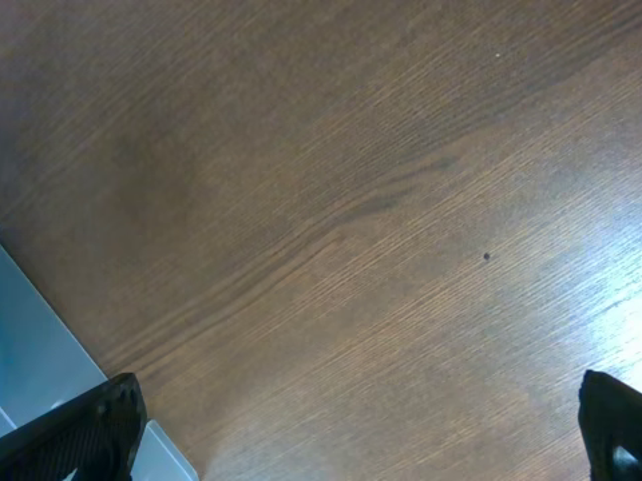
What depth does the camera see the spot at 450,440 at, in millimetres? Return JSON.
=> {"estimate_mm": 332}
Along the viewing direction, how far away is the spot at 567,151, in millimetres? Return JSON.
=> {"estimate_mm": 292}
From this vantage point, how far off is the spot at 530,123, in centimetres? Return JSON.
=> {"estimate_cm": 29.4}
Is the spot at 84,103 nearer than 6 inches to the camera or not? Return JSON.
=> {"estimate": false}
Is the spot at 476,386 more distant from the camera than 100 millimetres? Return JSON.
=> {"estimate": true}
